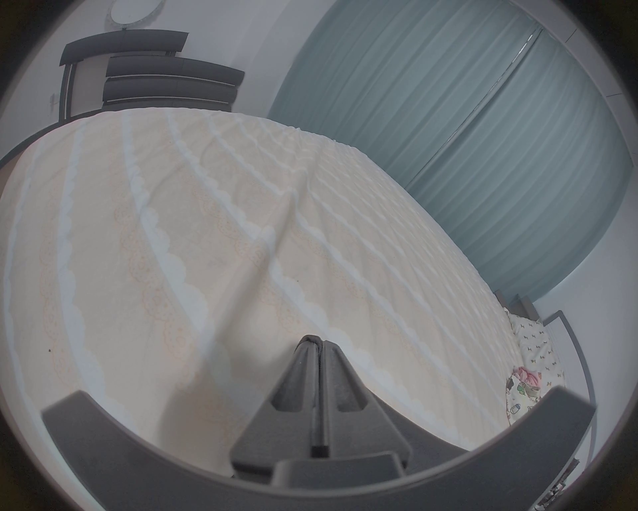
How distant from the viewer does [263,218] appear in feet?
0.569

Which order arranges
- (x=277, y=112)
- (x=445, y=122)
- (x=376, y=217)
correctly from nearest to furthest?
1. (x=376, y=217)
2. (x=445, y=122)
3. (x=277, y=112)

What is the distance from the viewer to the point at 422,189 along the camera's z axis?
1241 millimetres

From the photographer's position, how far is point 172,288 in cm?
8.9

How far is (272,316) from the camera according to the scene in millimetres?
117

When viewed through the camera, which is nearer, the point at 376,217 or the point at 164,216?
the point at 164,216

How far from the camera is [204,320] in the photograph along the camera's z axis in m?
0.090

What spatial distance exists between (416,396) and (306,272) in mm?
170

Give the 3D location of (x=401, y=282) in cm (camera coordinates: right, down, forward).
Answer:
(12.1, 4.0, 23.7)

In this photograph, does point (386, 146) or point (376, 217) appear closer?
point (376, 217)

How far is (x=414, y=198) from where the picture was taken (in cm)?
130.5

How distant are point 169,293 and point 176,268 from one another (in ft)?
0.062

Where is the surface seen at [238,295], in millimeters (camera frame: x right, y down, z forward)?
(-54, 27, 109)

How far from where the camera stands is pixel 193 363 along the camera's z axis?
0.072 meters

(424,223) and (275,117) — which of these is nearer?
(424,223)

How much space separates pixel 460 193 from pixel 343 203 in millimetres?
1406

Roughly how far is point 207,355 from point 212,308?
0.029 m

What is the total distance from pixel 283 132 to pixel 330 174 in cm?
19.6

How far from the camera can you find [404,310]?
7.95 inches

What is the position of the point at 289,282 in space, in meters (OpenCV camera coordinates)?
(-0.024, 0.022, 0.141)

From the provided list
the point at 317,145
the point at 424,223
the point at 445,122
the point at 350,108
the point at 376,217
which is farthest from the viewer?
the point at 350,108

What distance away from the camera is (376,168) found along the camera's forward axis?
878 millimetres

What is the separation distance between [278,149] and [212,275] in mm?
321
